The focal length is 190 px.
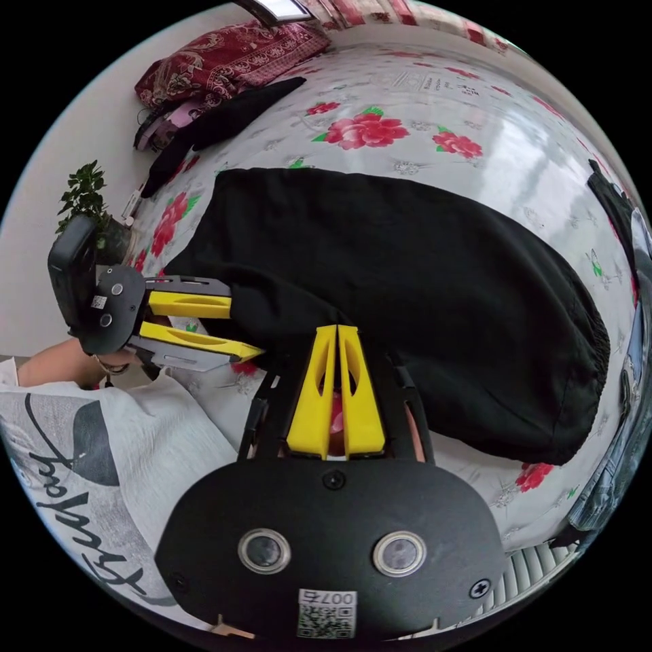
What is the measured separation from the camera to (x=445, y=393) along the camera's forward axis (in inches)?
6.01

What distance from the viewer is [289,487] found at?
4.3 centimetres

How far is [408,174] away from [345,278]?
0.594ft

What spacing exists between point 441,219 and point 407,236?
50 millimetres

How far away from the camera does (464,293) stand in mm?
157

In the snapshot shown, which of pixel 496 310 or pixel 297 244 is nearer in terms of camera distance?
pixel 496 310

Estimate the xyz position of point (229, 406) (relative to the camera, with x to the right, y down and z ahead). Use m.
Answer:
(-0.143, 0.105, 0.243)

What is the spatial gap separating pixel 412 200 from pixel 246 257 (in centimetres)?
22.9

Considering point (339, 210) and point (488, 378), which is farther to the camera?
point (339, 210)

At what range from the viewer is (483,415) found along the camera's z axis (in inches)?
5.27

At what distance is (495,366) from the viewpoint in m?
0.15

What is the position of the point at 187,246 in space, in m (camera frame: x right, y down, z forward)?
(-0.285, -0.178, 0.302)

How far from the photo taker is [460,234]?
0.16 meters

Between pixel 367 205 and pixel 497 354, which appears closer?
pixel 497 354

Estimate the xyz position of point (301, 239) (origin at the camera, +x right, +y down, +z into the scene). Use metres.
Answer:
(-0.033, -0.118, 0.222)

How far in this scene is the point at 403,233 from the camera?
0.602ft

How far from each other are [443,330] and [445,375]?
0.04 metres

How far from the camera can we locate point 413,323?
176 millimetres

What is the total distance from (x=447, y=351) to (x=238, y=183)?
41.8 centimetres

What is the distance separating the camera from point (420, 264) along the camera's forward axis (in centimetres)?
17.7

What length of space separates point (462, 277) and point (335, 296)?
137 millimetres
